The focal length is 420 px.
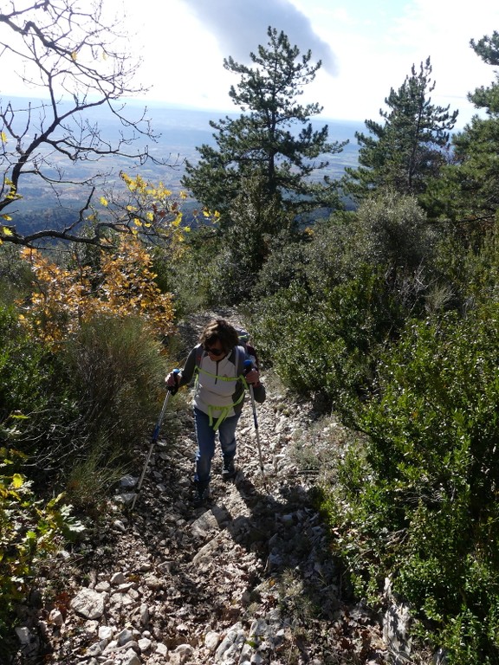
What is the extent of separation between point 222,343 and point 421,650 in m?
2.68

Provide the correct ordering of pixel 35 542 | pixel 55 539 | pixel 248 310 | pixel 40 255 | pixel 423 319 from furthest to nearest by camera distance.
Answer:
pixel 248 310 → pixel 40 255 → pixel 423 319 → pixel 55 539 → pixel 35 542

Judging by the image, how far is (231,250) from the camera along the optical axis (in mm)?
14094

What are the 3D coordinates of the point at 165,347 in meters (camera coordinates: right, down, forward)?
(-1.48, 0.27, 7.52)

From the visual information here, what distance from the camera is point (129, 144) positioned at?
225 inches

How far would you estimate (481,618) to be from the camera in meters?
2.19

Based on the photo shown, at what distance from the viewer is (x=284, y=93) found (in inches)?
826

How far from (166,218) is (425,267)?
5.31m

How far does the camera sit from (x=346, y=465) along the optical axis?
11.7ft

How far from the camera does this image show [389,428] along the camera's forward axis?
3180mm

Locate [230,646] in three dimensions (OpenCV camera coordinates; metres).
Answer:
(-0.13, 2.13, 2.89)

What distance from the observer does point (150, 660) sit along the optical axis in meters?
2.83

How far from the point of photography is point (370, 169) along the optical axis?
30.1 metres

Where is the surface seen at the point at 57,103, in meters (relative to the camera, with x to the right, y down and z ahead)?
(-2.29, -2.74, 5.07)

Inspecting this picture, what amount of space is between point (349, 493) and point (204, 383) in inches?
67.4

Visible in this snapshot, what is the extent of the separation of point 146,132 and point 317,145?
18214 millimetres

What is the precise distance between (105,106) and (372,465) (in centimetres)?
524

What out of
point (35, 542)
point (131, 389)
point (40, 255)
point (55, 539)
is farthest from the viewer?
point (40, 255)

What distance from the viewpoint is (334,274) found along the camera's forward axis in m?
8.82

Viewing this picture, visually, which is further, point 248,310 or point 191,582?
point 248,310

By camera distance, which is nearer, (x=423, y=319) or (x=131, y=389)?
(x=131, y=389)

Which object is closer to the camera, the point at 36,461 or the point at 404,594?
the point at 404,594

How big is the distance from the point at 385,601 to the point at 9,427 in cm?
322
